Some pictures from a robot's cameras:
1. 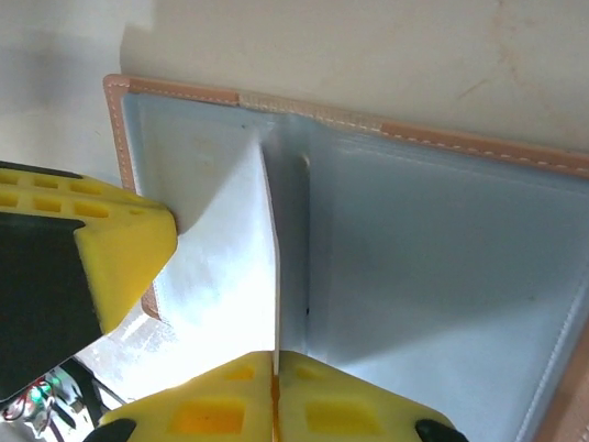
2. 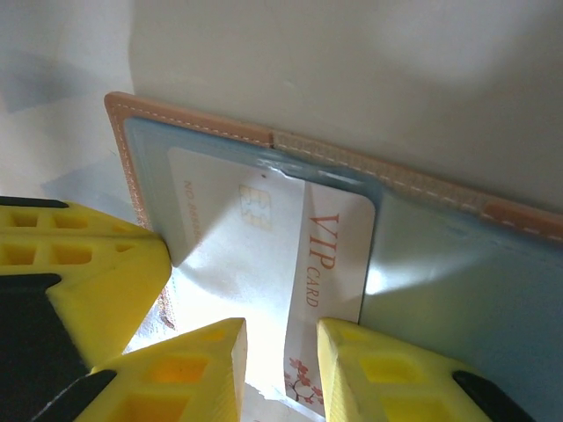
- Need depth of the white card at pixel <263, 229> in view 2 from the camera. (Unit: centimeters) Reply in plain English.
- Close to 9.0 centimetres.
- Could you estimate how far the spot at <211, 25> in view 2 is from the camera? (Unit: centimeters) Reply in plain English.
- Around 7.7 centimetres.
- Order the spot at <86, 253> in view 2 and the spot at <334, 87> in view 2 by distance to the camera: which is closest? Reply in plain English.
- Pretty sure it's the spot at <334, 87> in view 2.
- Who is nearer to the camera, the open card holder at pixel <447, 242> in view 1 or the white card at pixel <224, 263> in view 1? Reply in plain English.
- The closer one is the open card holder.
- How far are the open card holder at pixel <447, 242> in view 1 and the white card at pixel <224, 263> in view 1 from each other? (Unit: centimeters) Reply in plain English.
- roughly 7.5 centimetres
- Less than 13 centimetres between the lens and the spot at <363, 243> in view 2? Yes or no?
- yes
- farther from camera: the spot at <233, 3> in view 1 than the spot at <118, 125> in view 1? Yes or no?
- no
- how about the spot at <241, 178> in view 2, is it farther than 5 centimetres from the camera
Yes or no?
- yes
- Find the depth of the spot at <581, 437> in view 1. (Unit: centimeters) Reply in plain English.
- Approximately 10.1 centimetres.
